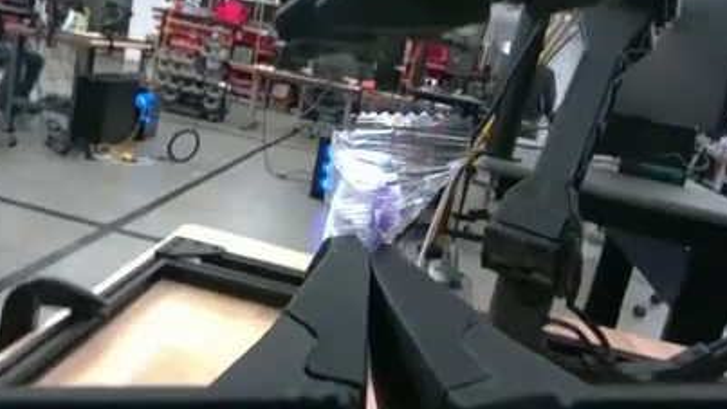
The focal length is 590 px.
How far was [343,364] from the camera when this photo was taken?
0.064m

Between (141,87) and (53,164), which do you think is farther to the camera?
(141,87)

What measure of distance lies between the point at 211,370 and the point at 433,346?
1.412 ft

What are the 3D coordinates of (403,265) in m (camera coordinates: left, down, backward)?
(-0.006, 0.010, -0.096)

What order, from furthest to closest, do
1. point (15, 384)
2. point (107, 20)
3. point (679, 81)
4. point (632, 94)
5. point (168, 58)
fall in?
point (168, 58)
point (107, 20)
point (632, 94)
point (679, 81)
point (15, 384)

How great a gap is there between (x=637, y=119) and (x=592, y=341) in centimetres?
63.8

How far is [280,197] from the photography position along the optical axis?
4.184 metres

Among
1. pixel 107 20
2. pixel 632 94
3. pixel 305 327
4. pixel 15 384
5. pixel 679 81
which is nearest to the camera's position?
pixel 305 327

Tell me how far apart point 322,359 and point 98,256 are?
2.821m

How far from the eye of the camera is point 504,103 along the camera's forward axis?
38.91 inches

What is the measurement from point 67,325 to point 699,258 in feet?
2.904

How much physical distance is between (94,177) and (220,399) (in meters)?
4.034

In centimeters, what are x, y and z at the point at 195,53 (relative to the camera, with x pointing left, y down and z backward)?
(163.3, -146.9, -545.9)

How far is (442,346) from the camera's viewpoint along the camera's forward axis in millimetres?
69

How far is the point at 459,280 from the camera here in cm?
72.2

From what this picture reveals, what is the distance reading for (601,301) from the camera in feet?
4.759

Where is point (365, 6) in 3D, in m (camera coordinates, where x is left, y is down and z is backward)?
(0.000, -0.084, -0.244)

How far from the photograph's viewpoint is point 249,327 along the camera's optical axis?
0.545 meters

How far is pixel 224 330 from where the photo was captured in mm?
527

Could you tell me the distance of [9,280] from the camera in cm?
222.0

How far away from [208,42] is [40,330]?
548.6cm

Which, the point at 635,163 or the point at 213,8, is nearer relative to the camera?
the point at 635,163

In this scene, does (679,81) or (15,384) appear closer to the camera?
(15,384)
